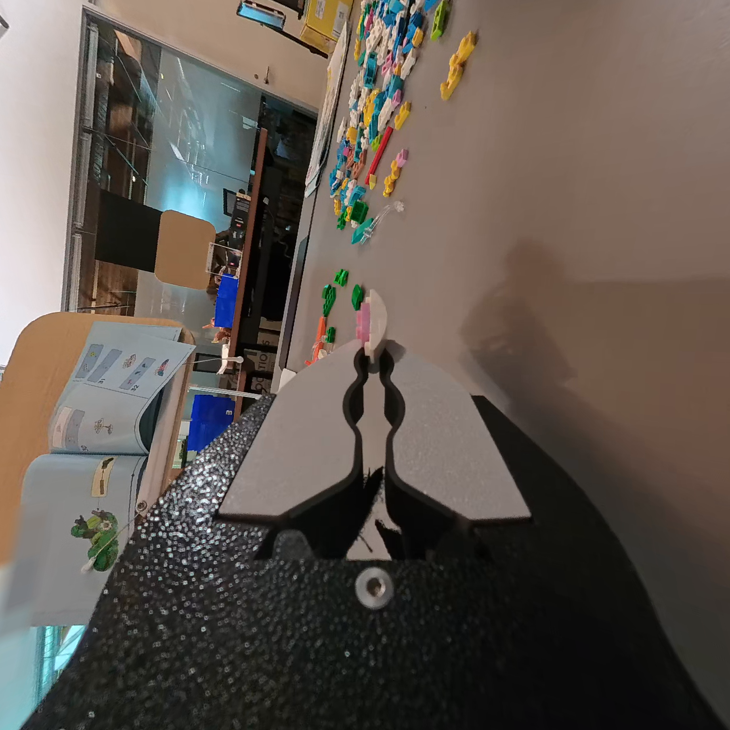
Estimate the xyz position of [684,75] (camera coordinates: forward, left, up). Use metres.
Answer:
(0.075, -0.076, 0.069)

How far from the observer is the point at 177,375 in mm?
462

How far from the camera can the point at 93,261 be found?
11.033ft

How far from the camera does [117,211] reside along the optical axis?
139.3 cm

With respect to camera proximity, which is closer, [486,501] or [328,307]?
[486,501]

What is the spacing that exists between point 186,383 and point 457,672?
0.509 m

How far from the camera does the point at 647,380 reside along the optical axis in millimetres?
73

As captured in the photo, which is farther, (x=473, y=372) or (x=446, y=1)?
(x=446, y=1)

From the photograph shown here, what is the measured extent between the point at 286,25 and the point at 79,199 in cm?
277.4

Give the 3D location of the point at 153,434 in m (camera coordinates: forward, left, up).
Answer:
(0.428, 0.279, -0.092)

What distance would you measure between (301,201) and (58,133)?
2197 millimetres

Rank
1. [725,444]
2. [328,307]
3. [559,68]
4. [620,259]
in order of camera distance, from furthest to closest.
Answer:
[328,307] > [559,68] > [620,259] > [725,444]

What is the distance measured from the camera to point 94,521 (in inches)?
15.64

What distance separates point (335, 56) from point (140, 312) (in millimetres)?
3854

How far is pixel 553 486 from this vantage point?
2.71 inches

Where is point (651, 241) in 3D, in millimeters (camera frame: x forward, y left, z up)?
(76, -69, 30)

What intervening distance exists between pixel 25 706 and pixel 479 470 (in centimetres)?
614.0

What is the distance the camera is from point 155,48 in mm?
3121

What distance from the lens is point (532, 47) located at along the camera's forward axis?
0.123m

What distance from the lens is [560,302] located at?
0.096 metres

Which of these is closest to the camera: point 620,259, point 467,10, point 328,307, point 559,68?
point 620,259

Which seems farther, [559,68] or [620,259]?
[559,68]

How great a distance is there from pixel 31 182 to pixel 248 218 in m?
2.929
